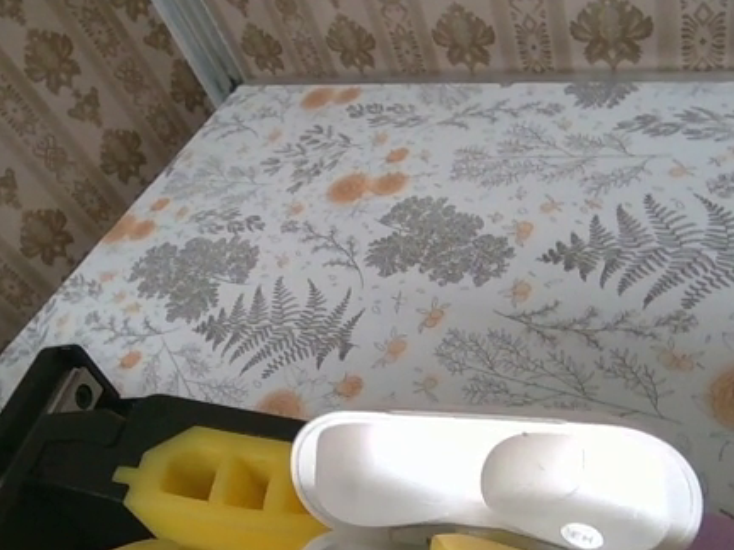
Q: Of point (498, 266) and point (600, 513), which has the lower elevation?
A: point (498, 266)
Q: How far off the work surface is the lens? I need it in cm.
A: 36.5 centimeters
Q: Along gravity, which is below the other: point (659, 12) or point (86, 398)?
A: point (659, 12)
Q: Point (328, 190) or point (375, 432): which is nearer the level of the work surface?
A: point (328, 190)
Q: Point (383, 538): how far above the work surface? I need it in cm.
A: 26.3 centimeters
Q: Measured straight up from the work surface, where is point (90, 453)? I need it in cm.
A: 26.6 centimeters
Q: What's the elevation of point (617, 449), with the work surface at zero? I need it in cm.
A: 26.9 centimeters
